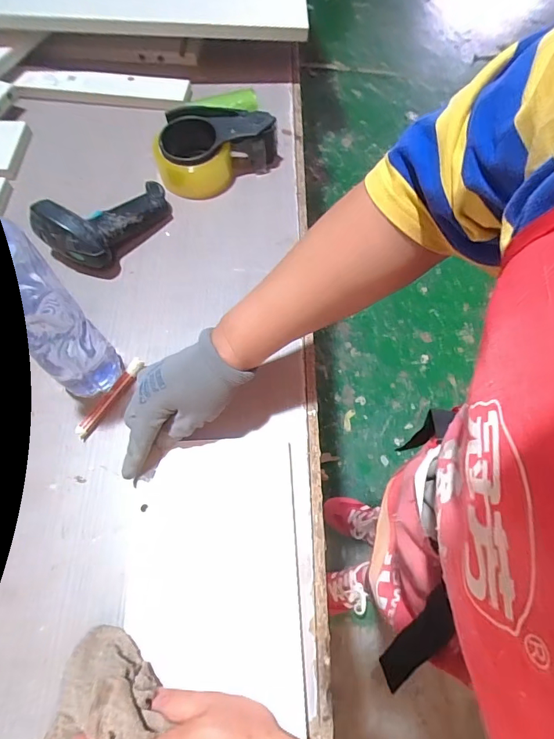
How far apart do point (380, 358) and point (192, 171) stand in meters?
0.970

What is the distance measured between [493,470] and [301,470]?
249 mm

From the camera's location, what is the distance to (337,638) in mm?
1033

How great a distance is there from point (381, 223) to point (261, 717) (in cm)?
36.9

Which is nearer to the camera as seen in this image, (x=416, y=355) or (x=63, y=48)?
(x=63, y=48)

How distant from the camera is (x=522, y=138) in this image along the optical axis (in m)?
0.208

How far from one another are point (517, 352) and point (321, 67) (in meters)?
2.544

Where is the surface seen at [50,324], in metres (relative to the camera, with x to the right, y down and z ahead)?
(-0.196, -0.039, 0.360)

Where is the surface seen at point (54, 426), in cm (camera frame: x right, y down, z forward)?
(-23.3, 5.9, 43.5)

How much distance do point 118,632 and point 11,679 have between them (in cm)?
10.6

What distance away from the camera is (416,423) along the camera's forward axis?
1.281m

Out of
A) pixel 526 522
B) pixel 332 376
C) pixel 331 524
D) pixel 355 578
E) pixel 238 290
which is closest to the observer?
pixel 526 522

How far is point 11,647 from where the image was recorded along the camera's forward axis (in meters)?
0.355

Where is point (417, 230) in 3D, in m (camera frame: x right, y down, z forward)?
(0.100, -0.099, 0.295)

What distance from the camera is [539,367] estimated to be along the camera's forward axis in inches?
6.71

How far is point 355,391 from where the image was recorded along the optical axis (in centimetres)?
132.4

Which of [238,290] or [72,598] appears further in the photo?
[238,290]

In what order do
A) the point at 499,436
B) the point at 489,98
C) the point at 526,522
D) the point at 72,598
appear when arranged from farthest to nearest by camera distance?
the point at 72,598 > the point at 489,98 > the point at 499,436 > the point at 526,522

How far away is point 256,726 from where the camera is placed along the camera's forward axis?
293 mm

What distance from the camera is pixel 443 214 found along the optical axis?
26.8 cm

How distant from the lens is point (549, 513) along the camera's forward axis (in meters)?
0.154

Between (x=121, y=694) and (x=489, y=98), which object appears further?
(x=121, y=694)

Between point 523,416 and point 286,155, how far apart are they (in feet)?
1.835
